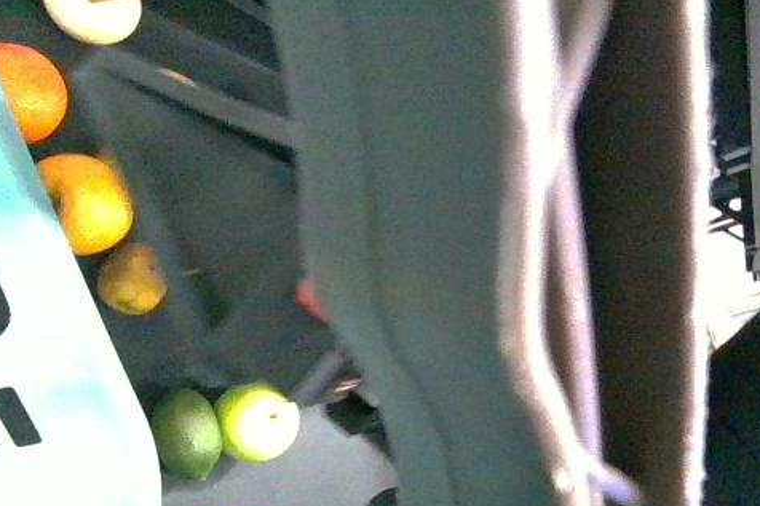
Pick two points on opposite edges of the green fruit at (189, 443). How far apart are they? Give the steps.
True size ≈ 7.9 cm
Edge pixels: (174, 390), (200, 479)
Size in pixels = √((200 − 174)² + (479 − 390)²) = 93 px
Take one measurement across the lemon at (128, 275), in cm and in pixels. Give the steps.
True size ≈ 5.4 cm
Edge pixels: (108, 256), (156, 303)
Size in pixels = √((156 − 108)² + (303 − 256)²) = 67 px
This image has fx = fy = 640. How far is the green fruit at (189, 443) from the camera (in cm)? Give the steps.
Depth = focal length × true size ÷ size in pixels = 640 × 7.9 ÷ 93 = 54.4 cm
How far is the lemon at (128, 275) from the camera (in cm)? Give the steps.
Depth = focal length × true size ÷ size in pixels = 640 × 5.4 ÷ 67 = 51.6 cm
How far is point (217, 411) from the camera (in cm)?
58.0
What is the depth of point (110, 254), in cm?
53.8
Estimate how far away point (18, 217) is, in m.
0.18
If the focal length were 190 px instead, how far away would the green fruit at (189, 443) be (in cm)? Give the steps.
Depth = focal length × true size ÷ size in pixels = 190 × 7.9 ÷ 93 = 16.1 cm
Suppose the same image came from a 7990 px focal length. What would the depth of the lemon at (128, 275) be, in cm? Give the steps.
Depth = focal length × true size ÷ size in pixels = 7990 × 5.4 ÷ 67 = 644.0 cm
